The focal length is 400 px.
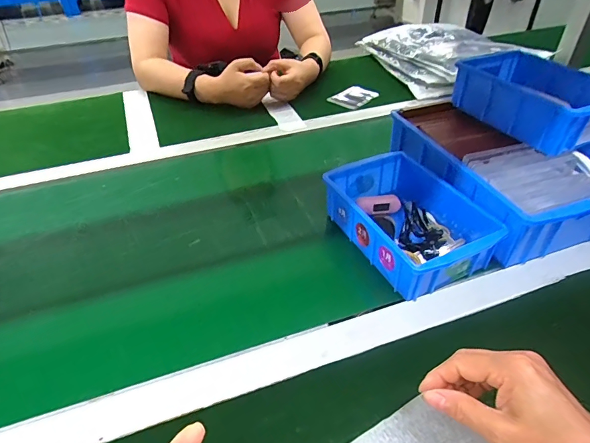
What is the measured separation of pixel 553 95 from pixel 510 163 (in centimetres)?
15.9

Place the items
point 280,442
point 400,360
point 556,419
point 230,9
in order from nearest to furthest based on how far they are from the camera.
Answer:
point 556,419 → point 280,442 → point 400,360 → point 230,9

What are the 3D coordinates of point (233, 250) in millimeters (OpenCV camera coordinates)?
(-81, 38, 523)

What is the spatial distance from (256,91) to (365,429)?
63.2 cm

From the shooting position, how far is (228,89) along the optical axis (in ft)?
2.561

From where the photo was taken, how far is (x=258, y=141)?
71.0 cm

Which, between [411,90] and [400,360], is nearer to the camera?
[400,360]

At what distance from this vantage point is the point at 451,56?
0.823 meters

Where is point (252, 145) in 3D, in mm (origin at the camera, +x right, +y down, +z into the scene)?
(-74, -134, 704)

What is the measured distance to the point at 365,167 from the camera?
55.1cm

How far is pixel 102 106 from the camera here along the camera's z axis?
0.850 meters

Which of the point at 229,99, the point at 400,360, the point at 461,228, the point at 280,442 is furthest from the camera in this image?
the point at 229,99

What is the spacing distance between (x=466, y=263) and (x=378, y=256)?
0.099m

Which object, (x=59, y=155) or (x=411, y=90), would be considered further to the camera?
(x=411, y=90)

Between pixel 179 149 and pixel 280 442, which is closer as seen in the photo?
pixel 280 442

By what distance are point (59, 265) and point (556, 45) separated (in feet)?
3.375

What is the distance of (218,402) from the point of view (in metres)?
0.361

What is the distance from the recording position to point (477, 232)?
1.614ft

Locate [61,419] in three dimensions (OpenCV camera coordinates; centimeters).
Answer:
(-20.7, 17.6, 35.3)

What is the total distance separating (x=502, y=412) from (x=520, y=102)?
1.299 ft

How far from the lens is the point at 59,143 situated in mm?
732

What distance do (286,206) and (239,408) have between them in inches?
11.57

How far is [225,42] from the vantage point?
962mm
